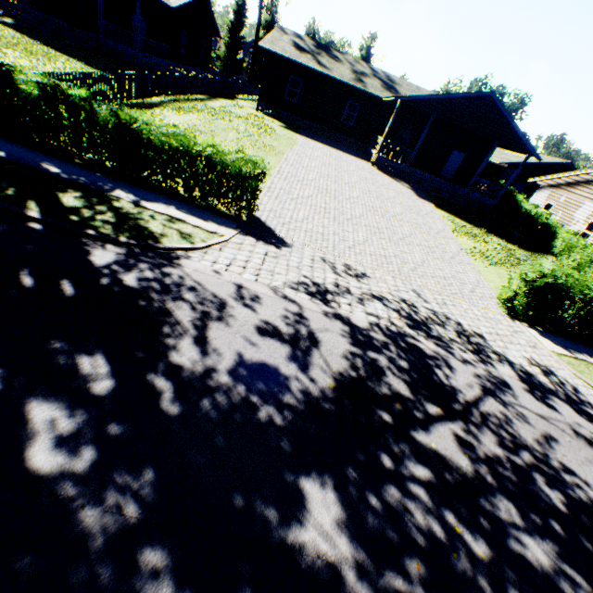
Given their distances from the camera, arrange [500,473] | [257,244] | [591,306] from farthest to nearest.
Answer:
[591,306]
[257,244]
[500,473]

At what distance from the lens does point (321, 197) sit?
44.7ft

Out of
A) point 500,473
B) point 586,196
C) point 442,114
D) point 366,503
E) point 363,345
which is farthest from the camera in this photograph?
point 586,196

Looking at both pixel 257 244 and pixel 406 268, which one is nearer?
pixel 257 244

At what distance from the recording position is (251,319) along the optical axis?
5.90m

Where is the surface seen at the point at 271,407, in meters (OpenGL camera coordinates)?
(-0.38, -1.66, -4.45)

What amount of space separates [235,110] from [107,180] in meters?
15.5

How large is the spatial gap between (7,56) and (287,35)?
19728 mm

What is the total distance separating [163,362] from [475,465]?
17.3 ft

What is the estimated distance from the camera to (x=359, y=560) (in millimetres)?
3287

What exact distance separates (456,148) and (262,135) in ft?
58.1

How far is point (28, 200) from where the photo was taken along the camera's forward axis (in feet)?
21.2

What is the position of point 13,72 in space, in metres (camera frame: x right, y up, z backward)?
(-8.09, 6.40, -8.48)

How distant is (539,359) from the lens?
28.3 ft

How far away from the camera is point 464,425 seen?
5.50 metres

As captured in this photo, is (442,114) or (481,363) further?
(442,114)

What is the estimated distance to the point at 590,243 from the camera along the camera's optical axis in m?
19.1

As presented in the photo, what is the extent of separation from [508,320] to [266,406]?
990 cm

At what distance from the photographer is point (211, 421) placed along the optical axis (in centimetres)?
398

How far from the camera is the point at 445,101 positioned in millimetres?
19625

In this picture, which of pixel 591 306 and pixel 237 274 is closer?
pixel 237 274

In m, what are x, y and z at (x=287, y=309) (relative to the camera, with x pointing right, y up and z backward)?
(-0.19, -0.30, -6.54)

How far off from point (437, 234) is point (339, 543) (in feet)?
48.4
